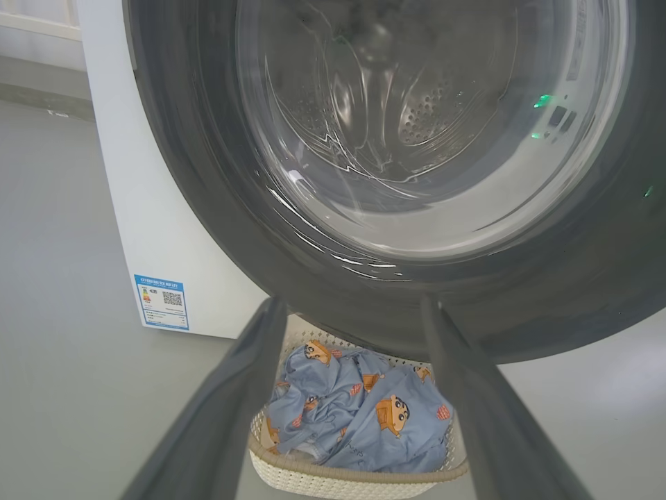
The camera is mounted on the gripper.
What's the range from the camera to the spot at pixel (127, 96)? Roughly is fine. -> about 0.33 metres
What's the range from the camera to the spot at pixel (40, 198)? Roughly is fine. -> about 0.78 metres
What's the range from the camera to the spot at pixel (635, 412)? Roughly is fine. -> about 0.61 metres
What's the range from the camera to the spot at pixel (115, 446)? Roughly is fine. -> about 0.45 metres
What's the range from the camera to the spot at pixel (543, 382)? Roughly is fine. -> about 0.63 metres
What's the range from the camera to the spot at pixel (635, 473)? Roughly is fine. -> about 0.51 metres
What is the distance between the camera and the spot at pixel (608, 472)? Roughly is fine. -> about 0.50 metres
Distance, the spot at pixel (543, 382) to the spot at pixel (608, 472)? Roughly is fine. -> about 0.17 metres
